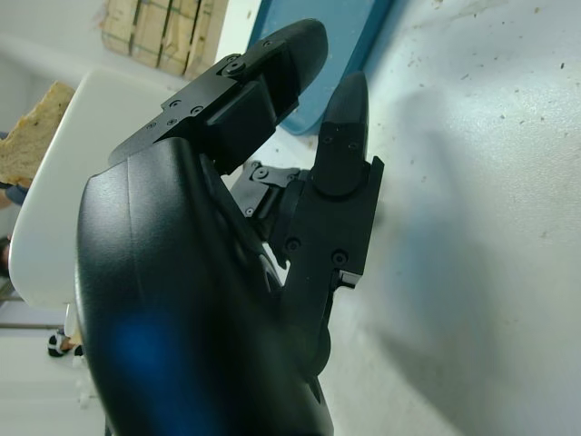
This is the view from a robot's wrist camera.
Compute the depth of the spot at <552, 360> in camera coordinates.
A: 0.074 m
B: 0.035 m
A

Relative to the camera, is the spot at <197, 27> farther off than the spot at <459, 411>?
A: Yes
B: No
A

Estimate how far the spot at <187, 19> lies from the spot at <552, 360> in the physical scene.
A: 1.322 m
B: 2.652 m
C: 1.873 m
B

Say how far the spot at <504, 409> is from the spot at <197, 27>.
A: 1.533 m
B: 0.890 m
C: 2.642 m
C

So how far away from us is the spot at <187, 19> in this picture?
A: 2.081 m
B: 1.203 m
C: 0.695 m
A

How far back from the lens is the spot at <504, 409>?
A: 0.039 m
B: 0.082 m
B

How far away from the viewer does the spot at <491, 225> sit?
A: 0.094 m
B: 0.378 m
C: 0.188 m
A

